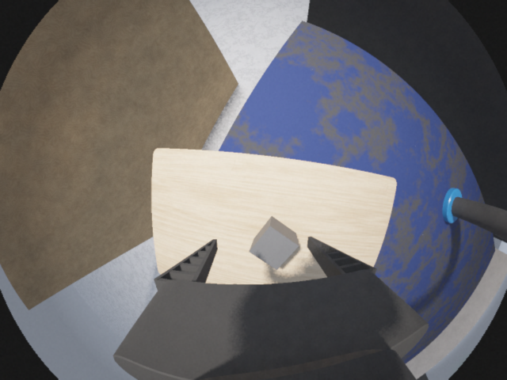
In the wrist camera frame, the gripper points at the surface at [339, 199] by going up.
To center the surface at [363, 142] on the tool axis, the gripper moves 0.192 m right and 0.115 m up.
Measured left/right from the fingertips, the cube sits 0.025 m right.
